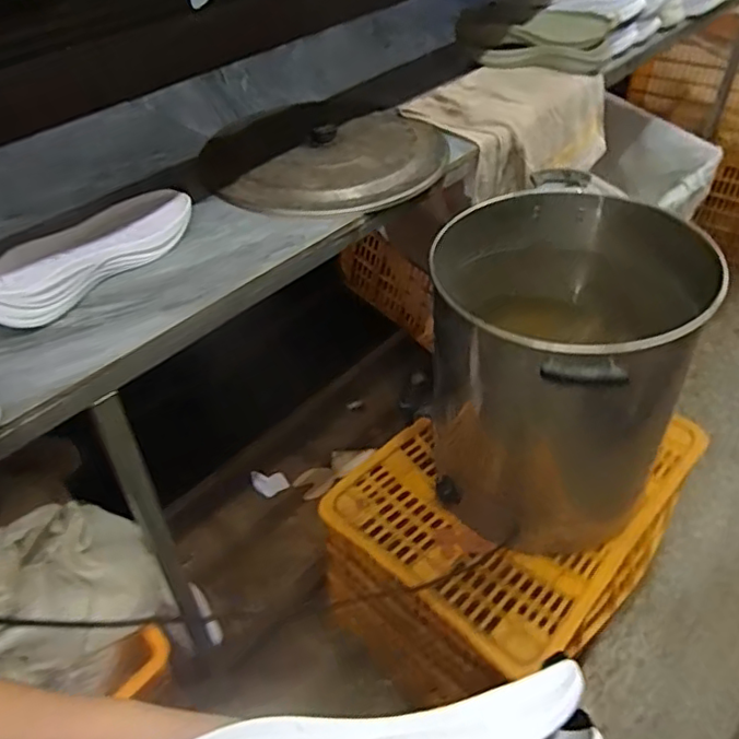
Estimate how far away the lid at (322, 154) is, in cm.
102.2
